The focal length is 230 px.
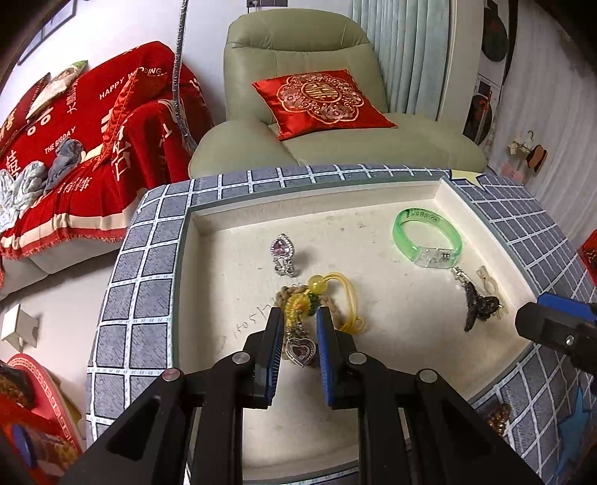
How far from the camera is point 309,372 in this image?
13.3cm

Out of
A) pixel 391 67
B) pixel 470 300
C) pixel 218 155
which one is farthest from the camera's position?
pixel 391 67

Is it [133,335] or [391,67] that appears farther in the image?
[391,67]

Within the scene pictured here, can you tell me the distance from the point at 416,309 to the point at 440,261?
0.176ft

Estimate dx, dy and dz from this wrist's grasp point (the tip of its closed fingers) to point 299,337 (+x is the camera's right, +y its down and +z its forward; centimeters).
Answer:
(-0.1, 1.6, 0.6)

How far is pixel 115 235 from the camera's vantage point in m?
0.619

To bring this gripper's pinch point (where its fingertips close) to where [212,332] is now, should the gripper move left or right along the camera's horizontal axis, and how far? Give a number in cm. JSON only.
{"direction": "left", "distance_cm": 6.3}

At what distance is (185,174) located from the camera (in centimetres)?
60.2

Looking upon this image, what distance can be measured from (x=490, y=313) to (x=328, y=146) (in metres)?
0.555

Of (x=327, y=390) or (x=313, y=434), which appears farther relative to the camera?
(x=313, y=434)

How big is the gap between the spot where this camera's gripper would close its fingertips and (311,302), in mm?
25

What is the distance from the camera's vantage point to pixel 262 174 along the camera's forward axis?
28.6cm

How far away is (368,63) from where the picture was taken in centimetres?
82.2

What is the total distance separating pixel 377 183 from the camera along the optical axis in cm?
22.4

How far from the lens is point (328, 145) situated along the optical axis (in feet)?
1.884

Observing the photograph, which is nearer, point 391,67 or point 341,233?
point 341,233

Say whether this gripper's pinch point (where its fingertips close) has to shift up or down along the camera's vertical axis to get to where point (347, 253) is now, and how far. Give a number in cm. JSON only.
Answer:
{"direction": "up", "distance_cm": 3.6}

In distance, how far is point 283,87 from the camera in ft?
2.213

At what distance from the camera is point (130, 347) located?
0.132 m

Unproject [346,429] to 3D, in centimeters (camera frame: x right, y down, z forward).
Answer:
(2.7, 10.5, 10.8)

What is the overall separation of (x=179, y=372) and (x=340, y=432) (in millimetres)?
101

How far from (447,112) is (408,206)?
1.098 metres

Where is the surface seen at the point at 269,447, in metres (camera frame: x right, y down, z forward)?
(-0.019, 0.114, 0.100)

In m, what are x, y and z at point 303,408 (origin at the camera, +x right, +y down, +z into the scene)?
(0.001, 0.093, 0.117)

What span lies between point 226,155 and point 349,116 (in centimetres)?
44.5

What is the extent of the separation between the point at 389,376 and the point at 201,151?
59.0cm

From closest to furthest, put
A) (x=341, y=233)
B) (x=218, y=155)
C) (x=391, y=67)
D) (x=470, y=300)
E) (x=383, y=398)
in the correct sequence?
1. (x=383, y=398)
2. (x=470, y=300)
3. (x=341, y=233)
4. (x=218, y=155)
5. (x=391, y=67)
